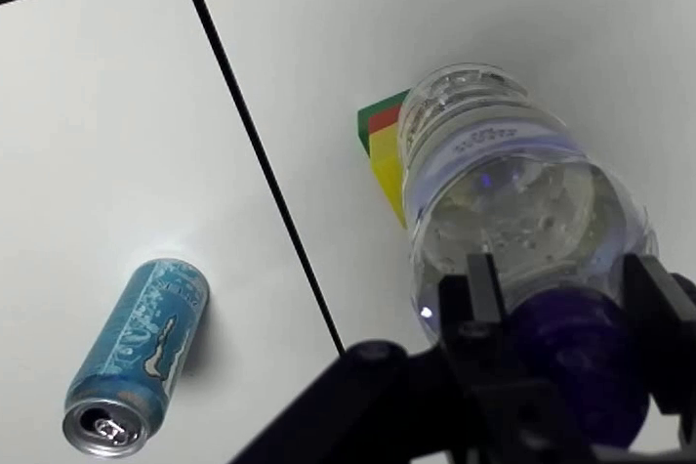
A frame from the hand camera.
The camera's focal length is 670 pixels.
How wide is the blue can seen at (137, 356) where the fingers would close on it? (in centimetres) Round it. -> Maybe 6 centimetres.
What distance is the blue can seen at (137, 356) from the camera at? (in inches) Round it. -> It's roughly 18 inches from the lens.
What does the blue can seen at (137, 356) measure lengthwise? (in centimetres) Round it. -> I'd put the blue can seen at (137, 356) at 17 centimetres.
